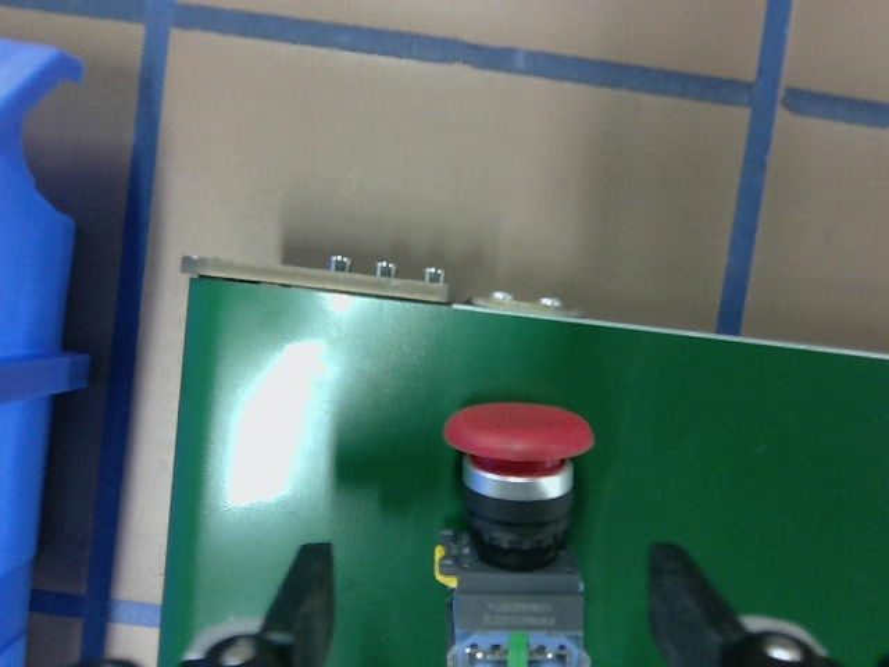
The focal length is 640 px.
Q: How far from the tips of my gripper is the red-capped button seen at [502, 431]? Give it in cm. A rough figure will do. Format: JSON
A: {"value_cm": 4}
